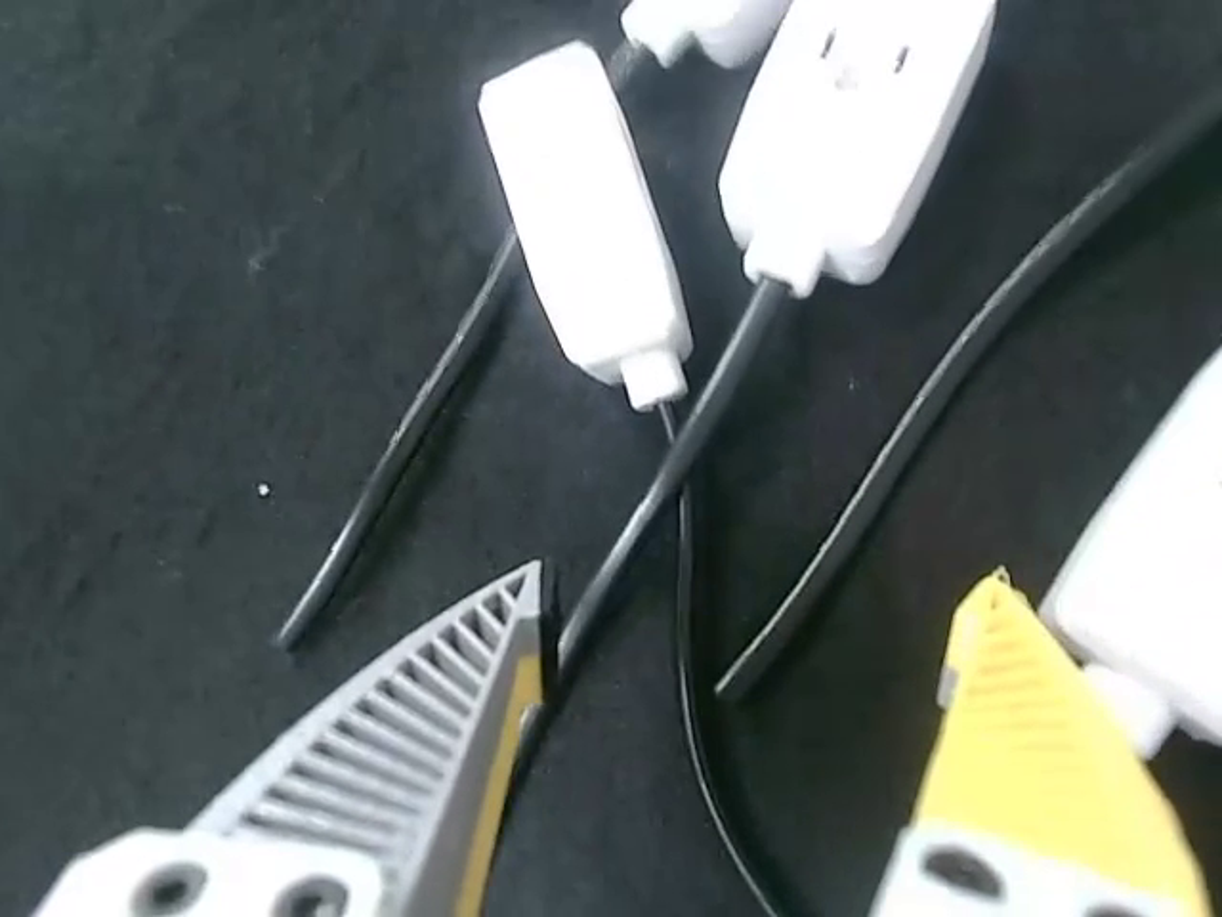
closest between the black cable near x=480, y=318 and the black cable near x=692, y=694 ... black cable near x=692, y=694
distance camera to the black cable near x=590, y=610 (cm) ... 14.9
